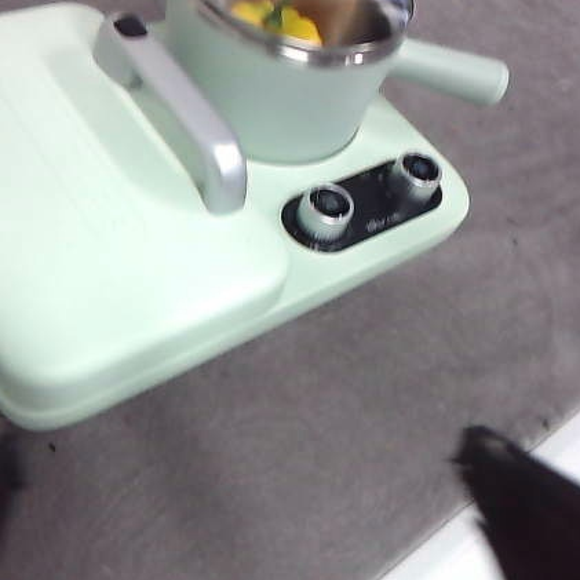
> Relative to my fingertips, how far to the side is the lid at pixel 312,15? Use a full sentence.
The side offset from the fingertips to the lid at pixel 312,15 works out to 47 mm to the right.
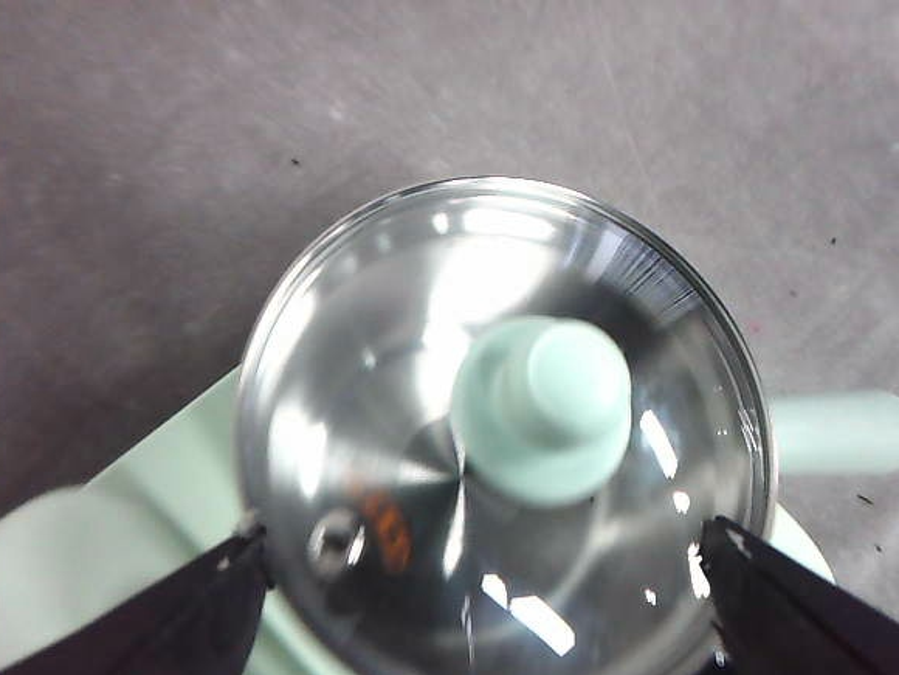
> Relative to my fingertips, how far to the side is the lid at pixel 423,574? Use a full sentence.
The side offset from the fingertips to the lid at pixel 423,574 works out to 19 mm to the left.
